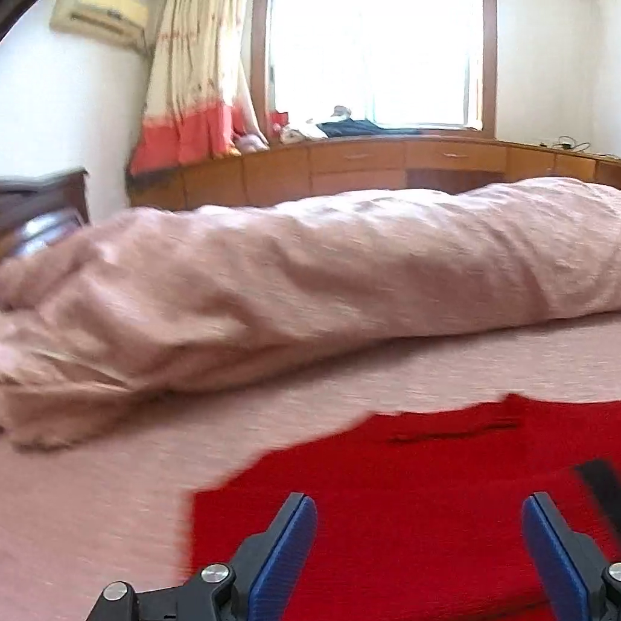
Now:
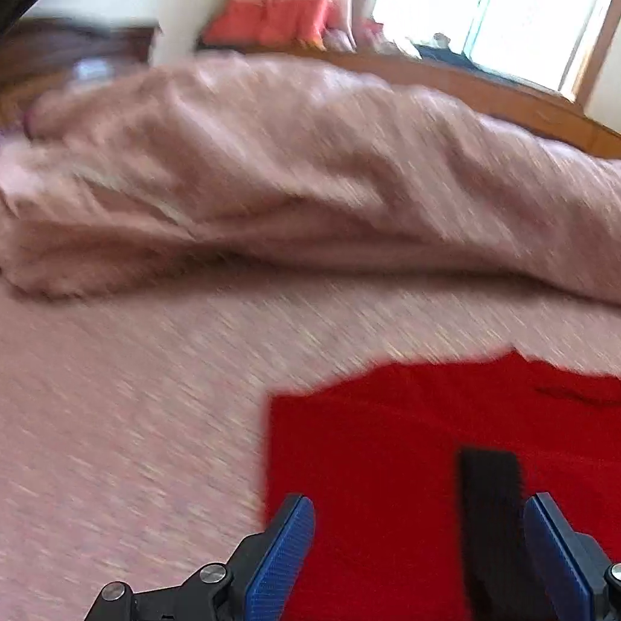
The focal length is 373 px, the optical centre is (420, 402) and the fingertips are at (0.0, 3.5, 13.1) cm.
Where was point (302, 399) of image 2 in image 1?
[211, 492]
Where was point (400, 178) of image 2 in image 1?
[248, 304]
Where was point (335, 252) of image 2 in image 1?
[228, 374]
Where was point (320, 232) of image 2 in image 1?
[210, 363]
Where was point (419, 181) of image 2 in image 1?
[263, 300]
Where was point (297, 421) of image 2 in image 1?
[204, 508]
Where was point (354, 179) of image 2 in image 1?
[219, 316]
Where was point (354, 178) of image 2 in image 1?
[219, 315]
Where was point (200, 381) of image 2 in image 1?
[149, 492]
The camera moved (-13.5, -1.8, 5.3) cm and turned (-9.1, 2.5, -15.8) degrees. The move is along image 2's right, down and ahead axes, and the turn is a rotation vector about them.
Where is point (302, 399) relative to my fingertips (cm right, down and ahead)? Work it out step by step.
Same point in image 1: (211, 492)
Lens distortion: too large to triangulate
Estimated depth ~ 22.7 cm
Right of the camera ~ -7.4 cm
Down from the camera ~ -0.2 cm
From the fingertips = (right, down, depth) - fingertips = (-7.4, -0.2, 22.7) - (0.0, 3.5, 13.1) = (-7.4, -3.7, 9.6) cm
Between the fingers? no
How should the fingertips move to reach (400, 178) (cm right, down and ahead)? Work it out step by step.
Same point in image 1: (248, 304)
Lens distortion: too large to triangulate
Estimated depth ~ 26.5 cm
Right of the camera ~ -1.6 cm
Down from the camera ~ -18.3 cm
From the fingertips = (right, down, depth) - fingertips = (-1.6, -18.3, 26.5) - (0.0, 3.5, 13.1) = (-1.6, -21.8, 13.4) cm
Between the fingers? no
